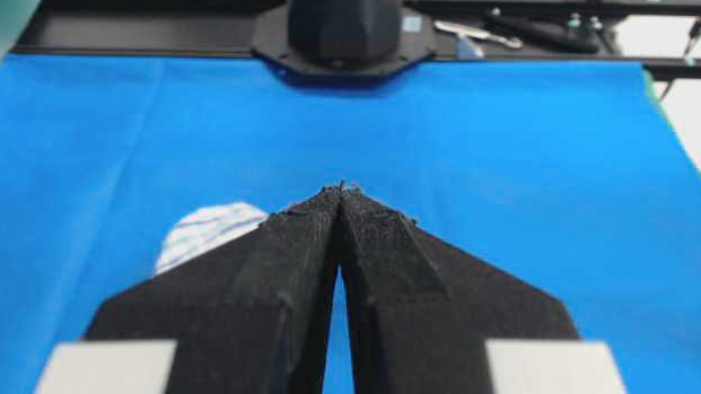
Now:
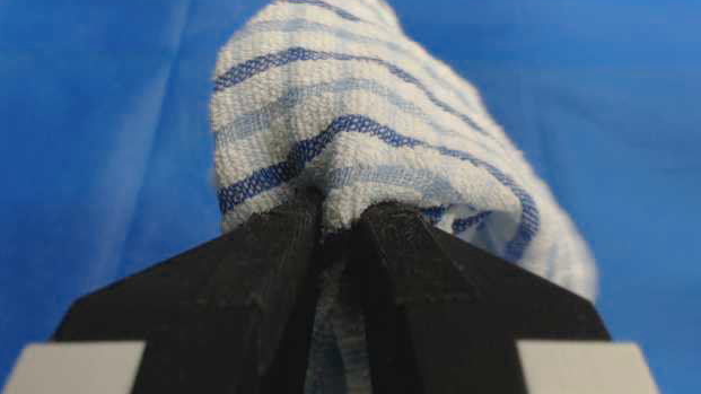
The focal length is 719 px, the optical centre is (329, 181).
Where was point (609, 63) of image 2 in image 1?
[490, 152]
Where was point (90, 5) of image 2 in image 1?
[59, 119]
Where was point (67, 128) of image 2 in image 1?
[32, 202]
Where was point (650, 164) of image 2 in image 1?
[526, 216]
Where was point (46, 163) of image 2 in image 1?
[11, 226]
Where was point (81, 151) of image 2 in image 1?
[43, 218]
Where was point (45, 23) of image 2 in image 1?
[19, 131]
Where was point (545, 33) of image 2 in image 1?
[438, 133]
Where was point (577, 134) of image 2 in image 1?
[466, 198]
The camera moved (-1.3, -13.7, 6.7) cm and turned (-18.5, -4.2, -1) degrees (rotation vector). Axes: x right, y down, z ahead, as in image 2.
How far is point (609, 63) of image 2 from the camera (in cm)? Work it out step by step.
Match in image 1: (490, 152)
Lens distortion: small
Corrected for the turn = (490, 152) rotated by (18.5, 4.2, 1) degrees = (563, -92)
Disparity in y = -92 - 63 = -155 px
Pixels from centre = -92 - 181 = -273 px
Depth = (focal length × move down - pixels from centre × move ahead) / disparity = (719 × (-13.7) - (-273) × 6.7) / (-155) = (-9850.3 - (-1829.1)) / (-155) = -8021.2 / (-155) = 51.7 cm
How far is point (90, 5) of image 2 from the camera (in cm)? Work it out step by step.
Match in image 1: (59, 119)
Lens distortion: small
Corrected for the turn = (59, 119) rotated by (18.5, 4.2, 1) degrees = (101, -130)
Disparity in y = -130 - 5 = -135 px
Pixels from centre = -130 - 181 = -311 px
Depth = (focal length × move down - pixels from centre × move ahead) / disparity = (719 × (-13.7) - (-311) × 6.7) / (-135) = (-9850.3 - (-2083.7)) / (-135) = -7766.6 / (-135) = 57.5 cm
